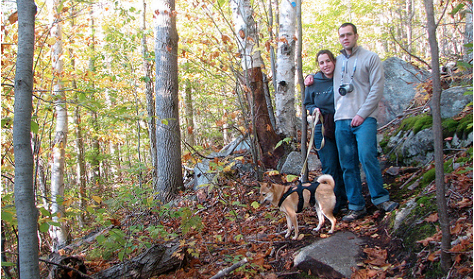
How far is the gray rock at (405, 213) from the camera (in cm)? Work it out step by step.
Endpoints: (415, 198), (392, 227)
Real span ~ 39.4 cm
Span in pixels = sqrt((415 - 392)**2 + (227 - 198)**2) = 37 px
Focal length ~ 300 px
Distance from the camera = focal length * real span / span in pixels = 300 * 39.4 / 37 = 319.5 cm
